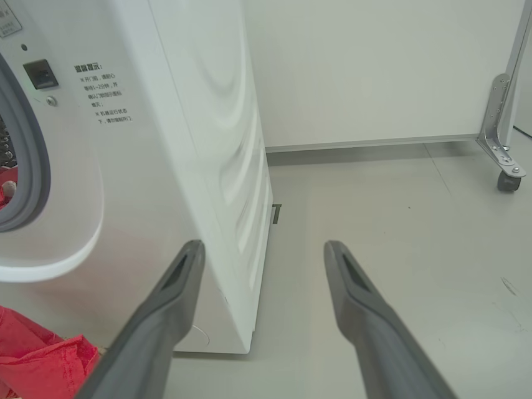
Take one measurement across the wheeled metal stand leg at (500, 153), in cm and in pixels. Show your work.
Physical size ≈ 23.7 cm
Endpoints: (491, 90), (506, 191)
Size in the image = sqrt((506 - 491)^2 + (191 - 90)^2) = 102 px
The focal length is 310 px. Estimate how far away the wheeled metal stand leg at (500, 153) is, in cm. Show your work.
Distance = focal length * physical size / size in the image = 310 * 23.7 / 102 = 72.0 cm
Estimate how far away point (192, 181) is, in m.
0.285
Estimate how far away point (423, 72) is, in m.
0.677
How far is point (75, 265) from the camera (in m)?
0.357
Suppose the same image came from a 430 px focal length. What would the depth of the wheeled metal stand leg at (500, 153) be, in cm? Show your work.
Distance = focal length * physical size / size in the image = 430 * 23.7 / 102 = 99.9 cm
